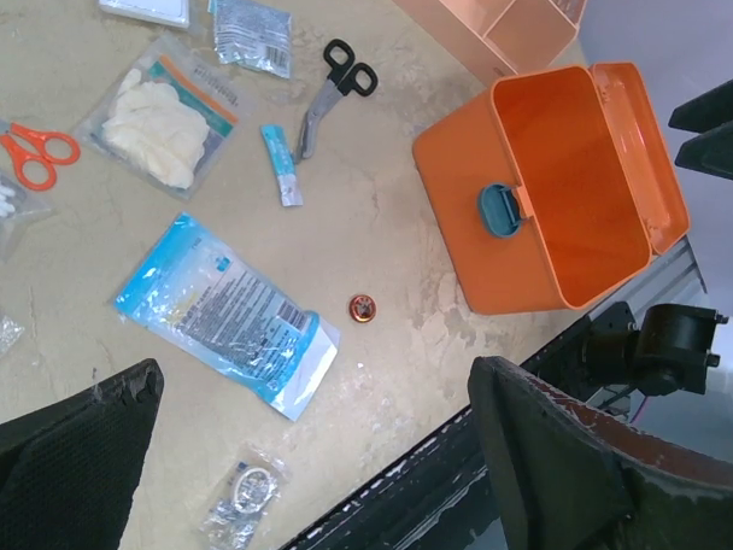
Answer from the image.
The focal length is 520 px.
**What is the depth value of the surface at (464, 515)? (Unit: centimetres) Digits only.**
51

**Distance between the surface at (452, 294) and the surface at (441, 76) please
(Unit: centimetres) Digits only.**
25

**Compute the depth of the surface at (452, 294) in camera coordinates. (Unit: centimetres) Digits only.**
55

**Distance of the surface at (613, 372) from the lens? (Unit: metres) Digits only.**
0.59

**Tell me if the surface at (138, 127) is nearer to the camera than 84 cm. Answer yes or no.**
Yes

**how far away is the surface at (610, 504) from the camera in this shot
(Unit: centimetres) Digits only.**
8

